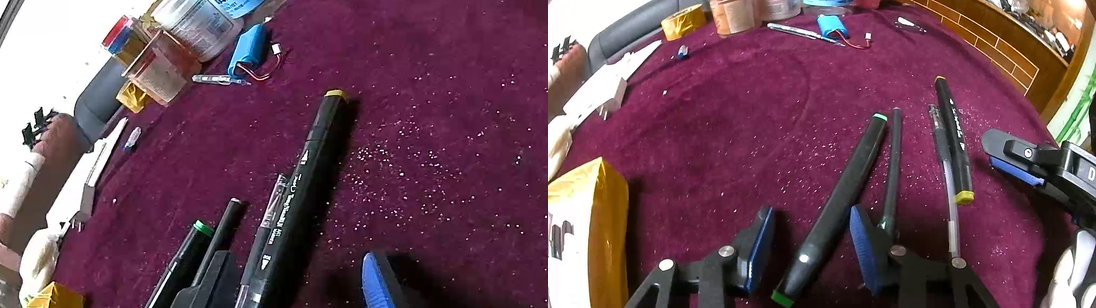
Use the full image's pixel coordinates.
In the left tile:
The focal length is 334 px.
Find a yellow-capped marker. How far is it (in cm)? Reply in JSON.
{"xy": [293, 227], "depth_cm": 15.1}
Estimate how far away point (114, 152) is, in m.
0.539
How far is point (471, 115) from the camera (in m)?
0.134
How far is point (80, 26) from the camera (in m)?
1.420
